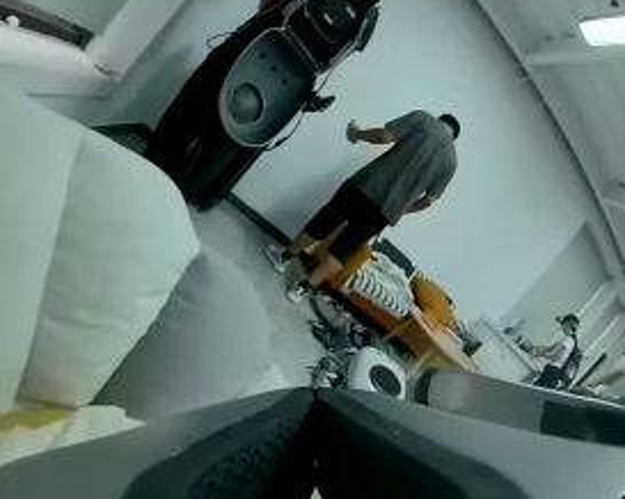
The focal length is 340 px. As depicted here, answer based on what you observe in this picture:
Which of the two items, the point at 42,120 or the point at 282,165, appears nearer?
the point at 42,120

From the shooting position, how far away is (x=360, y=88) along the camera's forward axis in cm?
282.6

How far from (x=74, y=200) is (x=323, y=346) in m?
1.868

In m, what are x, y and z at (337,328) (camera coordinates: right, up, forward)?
(0.169, -0.536, 2.308)

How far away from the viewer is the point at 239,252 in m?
2.294

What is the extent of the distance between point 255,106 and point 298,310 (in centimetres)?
138.0

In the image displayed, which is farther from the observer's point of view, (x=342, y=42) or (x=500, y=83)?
(x=500, y=83)

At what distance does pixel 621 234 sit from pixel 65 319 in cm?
587.4

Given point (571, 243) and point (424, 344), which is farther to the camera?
point (571, 243)

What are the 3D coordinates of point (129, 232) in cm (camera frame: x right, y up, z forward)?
(-26.5, 2.2, 46.5)

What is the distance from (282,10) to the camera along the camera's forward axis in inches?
49.26

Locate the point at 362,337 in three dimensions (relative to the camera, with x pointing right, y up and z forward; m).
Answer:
(0.344, -0.608, 2.330)

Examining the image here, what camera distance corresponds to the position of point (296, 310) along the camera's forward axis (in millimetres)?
2269

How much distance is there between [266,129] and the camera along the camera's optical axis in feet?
4.678

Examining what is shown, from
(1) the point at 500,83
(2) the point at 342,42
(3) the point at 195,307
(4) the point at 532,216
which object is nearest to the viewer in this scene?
(3) the point at 195,307

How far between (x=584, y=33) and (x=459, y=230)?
7.281 ft

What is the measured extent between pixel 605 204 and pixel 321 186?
378.7cm

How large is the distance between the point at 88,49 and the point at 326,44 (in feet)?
3.981

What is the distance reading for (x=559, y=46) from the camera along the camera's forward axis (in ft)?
7.924

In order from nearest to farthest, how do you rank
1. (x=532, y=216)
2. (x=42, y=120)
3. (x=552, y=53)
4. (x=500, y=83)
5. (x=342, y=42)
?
1. (x=42, y=120)
2. (x=342, y=42)
3. (x=552, y=53)
4. (x=500, y=83)
5. (x=532, y=216)

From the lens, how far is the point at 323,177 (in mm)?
3083

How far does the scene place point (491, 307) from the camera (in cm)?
408.5

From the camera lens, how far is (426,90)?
2.920m
